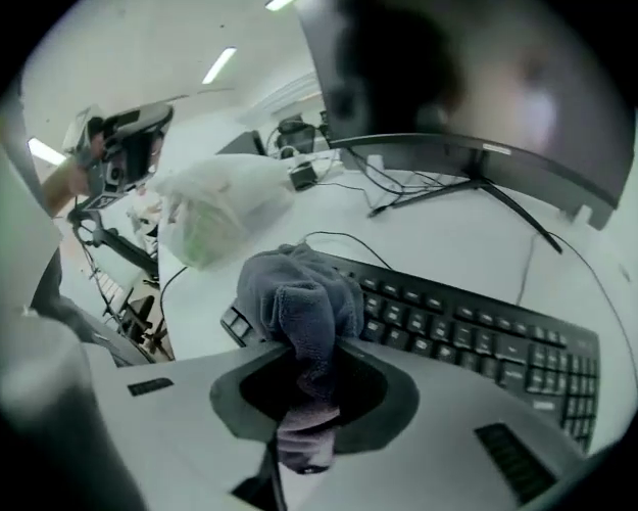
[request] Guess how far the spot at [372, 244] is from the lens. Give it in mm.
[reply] 208 mm
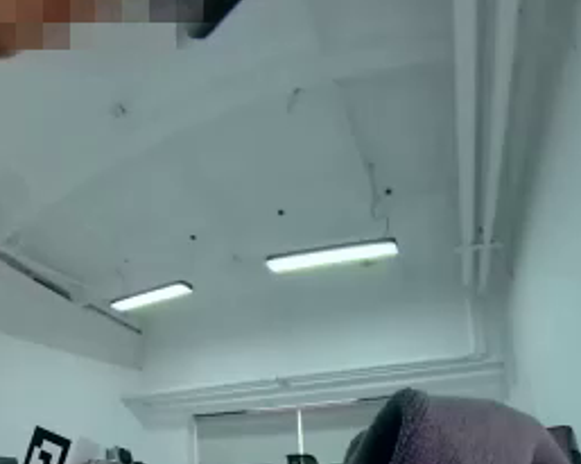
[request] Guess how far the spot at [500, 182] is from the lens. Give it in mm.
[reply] 2499 mm
